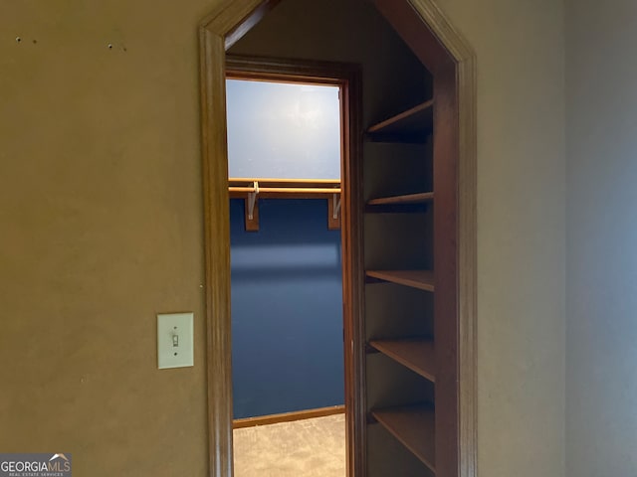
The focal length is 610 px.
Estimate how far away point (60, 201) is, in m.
1.326
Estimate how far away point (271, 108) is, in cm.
294.1
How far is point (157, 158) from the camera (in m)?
1.361
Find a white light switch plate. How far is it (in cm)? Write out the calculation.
Position in the image: (175, 340)
Edges: (173, 367), (176, 313)
Apparent size = √((176 − 173)² + (367 − 313)²) = 54 px
Real size ≈ 12.1 cm
Distance from the camera = focal length × real size ÷ apparent size = 610 × 12.1 ÷ 54 = 136.7 cm
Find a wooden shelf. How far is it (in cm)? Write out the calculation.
Position in the image: (406, 277)
Edges: (365, 273), (433, 281)
Apparent size = √((433 − 365)² + (281 − 273)²) = 68 px
Real size ≈ 22.2 cm
Distance from the camera = focal length × real size ÷ apparent size = 610 × 22.2 ÷ 68 = 199.1 cm
